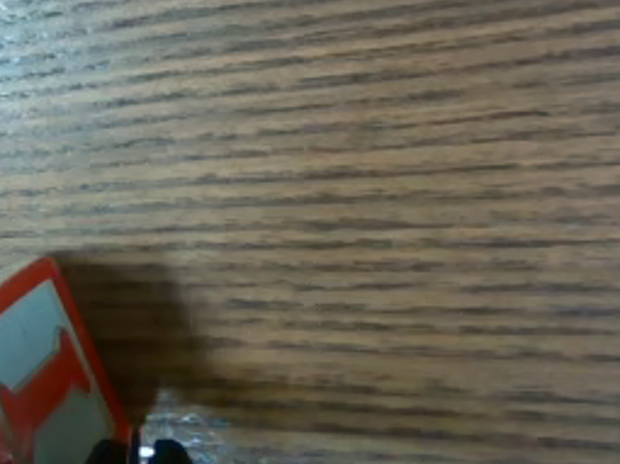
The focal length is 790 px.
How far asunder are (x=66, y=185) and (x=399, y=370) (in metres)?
0.049

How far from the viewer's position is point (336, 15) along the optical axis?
0.093 meters

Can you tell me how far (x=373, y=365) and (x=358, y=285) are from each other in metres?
0.011

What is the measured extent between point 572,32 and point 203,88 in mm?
41

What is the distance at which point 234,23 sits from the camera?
0.094 m

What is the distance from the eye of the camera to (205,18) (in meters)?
0.095

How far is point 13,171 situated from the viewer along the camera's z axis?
0.337ft

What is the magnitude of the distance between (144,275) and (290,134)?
2.7 cm

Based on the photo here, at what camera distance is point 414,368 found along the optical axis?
10.3cm

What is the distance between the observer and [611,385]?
101 mm

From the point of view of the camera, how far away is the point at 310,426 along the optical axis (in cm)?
10.7

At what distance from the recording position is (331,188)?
99 millimetres

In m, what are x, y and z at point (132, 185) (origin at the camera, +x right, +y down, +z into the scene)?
(-0.023, -0.006, 0.101)

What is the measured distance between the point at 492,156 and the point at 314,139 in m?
0.020

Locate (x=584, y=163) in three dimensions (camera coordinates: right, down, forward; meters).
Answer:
(0.029, -0.008, 0.095)

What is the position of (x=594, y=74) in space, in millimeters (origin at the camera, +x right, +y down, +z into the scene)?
(30, -17, 92)

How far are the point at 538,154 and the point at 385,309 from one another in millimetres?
25

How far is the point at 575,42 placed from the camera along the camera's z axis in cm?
9.1
